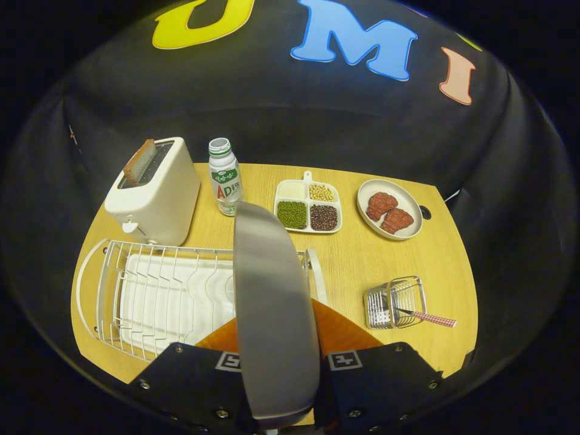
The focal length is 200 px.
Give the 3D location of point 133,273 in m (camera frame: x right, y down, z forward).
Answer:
(-0.328, 0.130, 0.300)

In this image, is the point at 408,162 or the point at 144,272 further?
the point at 408,162

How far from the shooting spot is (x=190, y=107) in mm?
408

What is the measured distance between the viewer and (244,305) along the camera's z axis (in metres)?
0.071

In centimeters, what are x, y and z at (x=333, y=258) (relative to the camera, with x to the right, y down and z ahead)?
(8.9, 9.5, 39.1)

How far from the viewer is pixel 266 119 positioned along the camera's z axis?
484 millimetres

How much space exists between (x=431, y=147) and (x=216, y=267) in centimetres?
80.4

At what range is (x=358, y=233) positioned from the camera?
0.439 m

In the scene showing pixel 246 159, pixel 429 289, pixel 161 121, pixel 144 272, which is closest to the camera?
pixel 144 272

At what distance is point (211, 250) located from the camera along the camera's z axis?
29.6 cm

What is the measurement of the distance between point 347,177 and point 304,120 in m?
0.232

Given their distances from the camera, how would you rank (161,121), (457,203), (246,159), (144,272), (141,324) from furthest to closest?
(457,203) → (246,159) → (161,121) → (144,272) → (141,324)

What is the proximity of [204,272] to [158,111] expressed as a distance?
51.6 centimetres

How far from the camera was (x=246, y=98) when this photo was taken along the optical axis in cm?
42.0

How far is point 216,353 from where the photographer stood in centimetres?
6.1

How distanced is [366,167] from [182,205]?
0.602m

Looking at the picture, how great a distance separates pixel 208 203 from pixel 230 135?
245 mm

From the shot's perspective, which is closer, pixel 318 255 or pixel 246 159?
pixel 318 255

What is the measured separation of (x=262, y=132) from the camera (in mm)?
521

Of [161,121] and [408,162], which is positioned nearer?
[161,121]

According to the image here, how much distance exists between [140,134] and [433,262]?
938 millimetres

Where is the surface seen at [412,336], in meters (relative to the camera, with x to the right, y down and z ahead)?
(0.253, 0.276, 0.274)

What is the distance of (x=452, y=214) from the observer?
2.366 ft
